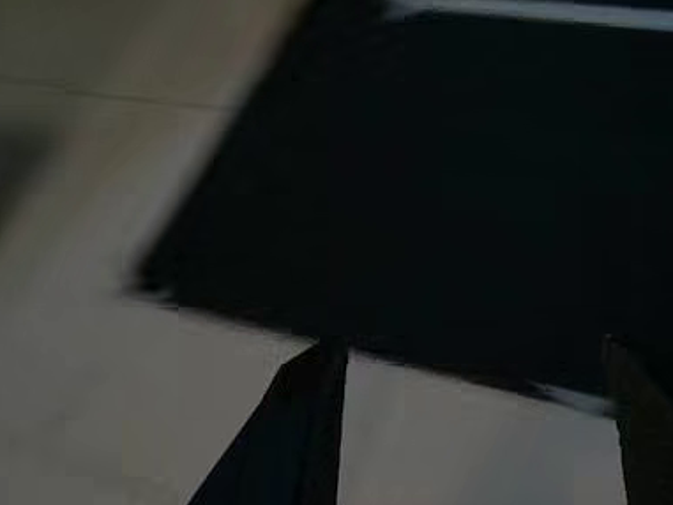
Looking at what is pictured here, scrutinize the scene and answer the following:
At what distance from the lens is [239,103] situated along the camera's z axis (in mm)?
1036

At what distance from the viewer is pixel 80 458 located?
2.626 feet

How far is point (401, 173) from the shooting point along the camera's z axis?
35.06 inches

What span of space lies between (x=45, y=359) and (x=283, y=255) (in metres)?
0.305

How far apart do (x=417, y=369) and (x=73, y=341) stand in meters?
0.418

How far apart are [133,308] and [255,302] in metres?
0.154

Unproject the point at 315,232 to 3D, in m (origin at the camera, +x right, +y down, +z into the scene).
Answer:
(-0.025, -0.024, 0.877)

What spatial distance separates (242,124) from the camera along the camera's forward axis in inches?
39.73

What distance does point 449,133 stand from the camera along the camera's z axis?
35.65 inches

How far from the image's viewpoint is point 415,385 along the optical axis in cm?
73.7

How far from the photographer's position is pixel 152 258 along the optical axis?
0.919 meters

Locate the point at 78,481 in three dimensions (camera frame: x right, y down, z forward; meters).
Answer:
(-0.274, 0.245, 0.788)

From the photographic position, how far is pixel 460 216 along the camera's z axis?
83.7 centimetres

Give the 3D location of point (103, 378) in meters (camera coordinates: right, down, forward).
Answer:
(-0.264, 0.145, 0.842)

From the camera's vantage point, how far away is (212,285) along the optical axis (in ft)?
2.865

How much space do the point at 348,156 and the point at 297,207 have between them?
0.315 feet
